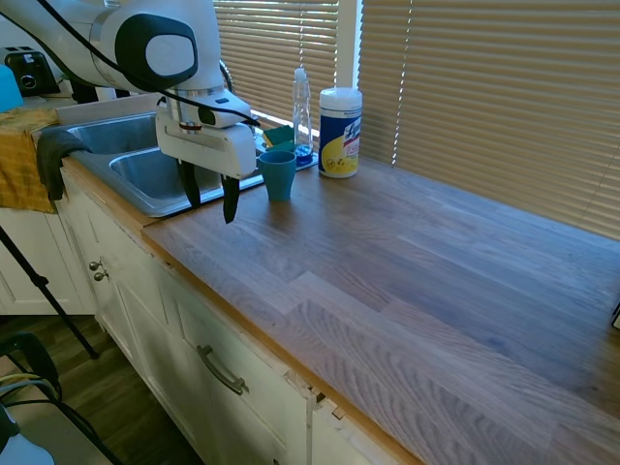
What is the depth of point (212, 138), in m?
0.570
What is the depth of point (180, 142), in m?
0.618
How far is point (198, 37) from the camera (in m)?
0.499
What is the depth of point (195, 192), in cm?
68.3
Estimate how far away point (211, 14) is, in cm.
50.7
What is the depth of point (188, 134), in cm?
60.0
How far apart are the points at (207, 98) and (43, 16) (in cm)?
20.0
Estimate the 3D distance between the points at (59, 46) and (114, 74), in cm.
8.8
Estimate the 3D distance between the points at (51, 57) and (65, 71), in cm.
2.0
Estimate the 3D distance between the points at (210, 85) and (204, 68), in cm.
2.3
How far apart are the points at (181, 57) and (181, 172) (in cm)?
23.5
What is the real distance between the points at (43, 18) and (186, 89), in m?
0.171
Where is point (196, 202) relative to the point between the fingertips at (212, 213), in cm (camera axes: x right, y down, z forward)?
-3.3, -2.0, 1.3
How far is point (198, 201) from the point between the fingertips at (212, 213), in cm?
4.1
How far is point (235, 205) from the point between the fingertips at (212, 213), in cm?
6.0
